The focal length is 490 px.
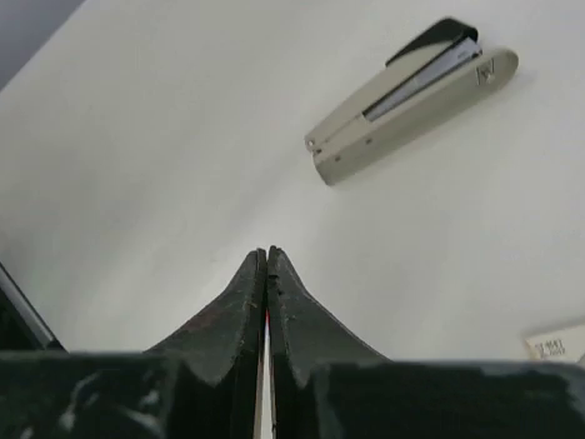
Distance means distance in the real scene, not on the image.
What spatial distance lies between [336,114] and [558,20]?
17.6 centimetres

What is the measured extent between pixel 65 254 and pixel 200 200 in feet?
0.431

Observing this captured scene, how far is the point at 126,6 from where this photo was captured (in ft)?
1.719

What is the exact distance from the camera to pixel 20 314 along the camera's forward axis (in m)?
0.403

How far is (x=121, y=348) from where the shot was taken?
36.3 centimetres

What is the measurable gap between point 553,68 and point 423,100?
98 mm

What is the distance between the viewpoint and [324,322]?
0.092 m

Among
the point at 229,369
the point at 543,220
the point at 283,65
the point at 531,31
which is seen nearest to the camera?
the point at 229,369

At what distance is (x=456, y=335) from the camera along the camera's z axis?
0.294m

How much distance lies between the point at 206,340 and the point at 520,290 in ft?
0.848

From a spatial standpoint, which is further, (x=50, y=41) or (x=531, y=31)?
(x=50, y=41)

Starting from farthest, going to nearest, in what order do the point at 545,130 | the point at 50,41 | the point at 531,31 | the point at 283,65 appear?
the point at 50,41
the point at 283,65
the point at 531,31
the point at 545,130

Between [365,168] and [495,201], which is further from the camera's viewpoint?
[365,168]

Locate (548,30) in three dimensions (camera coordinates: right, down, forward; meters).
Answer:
(0.185, -0.137, 0.350)

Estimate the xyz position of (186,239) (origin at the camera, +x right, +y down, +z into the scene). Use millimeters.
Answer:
(-82, 15, 381)

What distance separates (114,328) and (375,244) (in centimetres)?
20.6

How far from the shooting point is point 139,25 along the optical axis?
504mm

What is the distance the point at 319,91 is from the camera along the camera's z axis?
394mm

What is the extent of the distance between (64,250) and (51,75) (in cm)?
22.1

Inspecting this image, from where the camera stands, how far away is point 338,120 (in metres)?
0.346

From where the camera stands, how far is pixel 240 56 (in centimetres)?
43.8

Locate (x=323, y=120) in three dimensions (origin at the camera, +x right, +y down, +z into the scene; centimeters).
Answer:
(2.2, -7.1, 35.2)

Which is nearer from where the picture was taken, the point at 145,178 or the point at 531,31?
the point at 531,31
